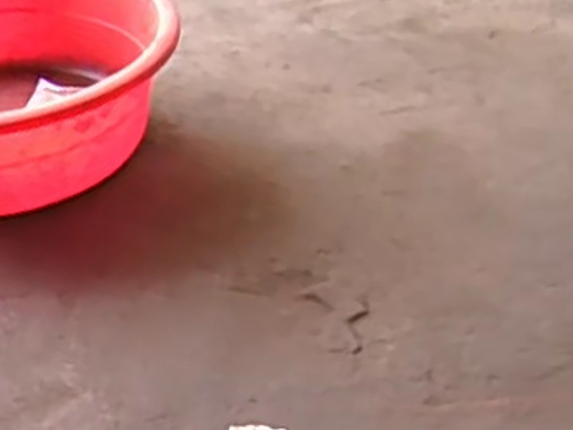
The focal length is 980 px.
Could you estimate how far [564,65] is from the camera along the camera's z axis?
1.650 meters

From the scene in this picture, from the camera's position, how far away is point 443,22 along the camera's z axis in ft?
5.910

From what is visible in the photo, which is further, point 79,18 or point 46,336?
point 79,18

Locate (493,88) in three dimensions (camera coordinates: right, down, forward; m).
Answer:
(0.335, -0.203, 1.612)

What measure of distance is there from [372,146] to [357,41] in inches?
13.72

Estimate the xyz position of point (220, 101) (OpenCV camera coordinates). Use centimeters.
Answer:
(-10.5, -18.0, 157.0)

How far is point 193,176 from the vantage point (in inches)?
55.29

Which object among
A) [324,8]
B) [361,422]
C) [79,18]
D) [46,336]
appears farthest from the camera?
[324,8]

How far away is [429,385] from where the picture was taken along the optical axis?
107.0cm

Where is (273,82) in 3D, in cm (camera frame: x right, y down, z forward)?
(-2.1, -21.8, 163.7)

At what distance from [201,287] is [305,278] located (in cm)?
13.0

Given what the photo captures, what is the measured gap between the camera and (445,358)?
1.104 m

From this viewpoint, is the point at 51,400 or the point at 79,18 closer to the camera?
the point at 51,400

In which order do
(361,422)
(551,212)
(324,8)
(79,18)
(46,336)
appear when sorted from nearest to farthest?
(361,422)
(46,336)
(551,212)
(79,18)
(324,8)

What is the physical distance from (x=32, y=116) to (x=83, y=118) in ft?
0.222

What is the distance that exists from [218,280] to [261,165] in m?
0.258

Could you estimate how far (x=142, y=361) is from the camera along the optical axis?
1.105 meters

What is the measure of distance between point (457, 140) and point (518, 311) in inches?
15.48

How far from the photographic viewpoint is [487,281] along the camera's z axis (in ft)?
3.965

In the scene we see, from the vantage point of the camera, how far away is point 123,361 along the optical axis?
110.4cm

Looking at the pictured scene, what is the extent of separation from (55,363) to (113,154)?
361 millimetres

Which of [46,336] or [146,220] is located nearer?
[46,336]

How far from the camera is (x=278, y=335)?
1.140m
